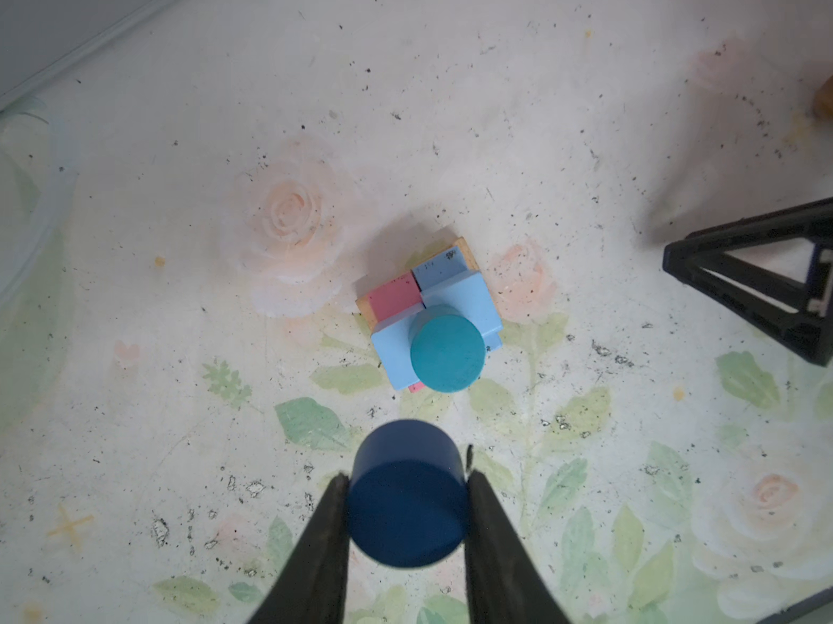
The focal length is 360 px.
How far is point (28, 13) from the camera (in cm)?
17.9
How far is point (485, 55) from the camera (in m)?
0.220
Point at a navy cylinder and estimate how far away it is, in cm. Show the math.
Location: (408, 487)
Edges: (348, 493), (467, 493)
Apparent size = 467 - 348 = 119 px
Actual size ≈ 2.8 cm
Depth = focal length · actual size / apparent size = 360 · 2.8 / 119 = 8.5 cm
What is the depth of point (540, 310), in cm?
23.3
